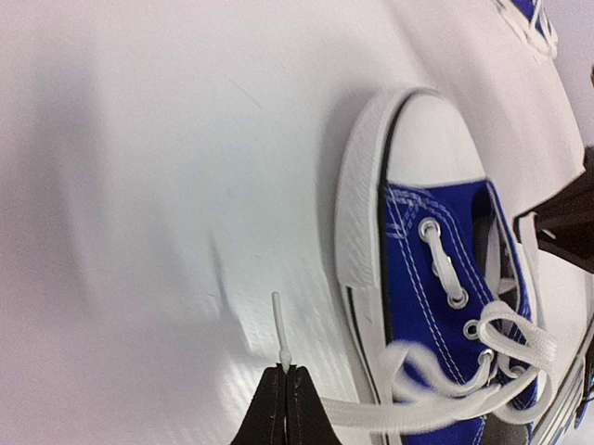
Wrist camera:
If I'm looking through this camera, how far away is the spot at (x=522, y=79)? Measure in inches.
Estimated at 11.5 inches.

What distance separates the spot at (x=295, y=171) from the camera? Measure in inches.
Approximately 5.6 inches.

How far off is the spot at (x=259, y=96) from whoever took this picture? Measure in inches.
About 5.5 inches.

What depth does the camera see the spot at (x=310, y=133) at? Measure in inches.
Looks like 5.8 inches.

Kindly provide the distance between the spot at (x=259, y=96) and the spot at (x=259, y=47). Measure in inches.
It comes to 1.2 inches.

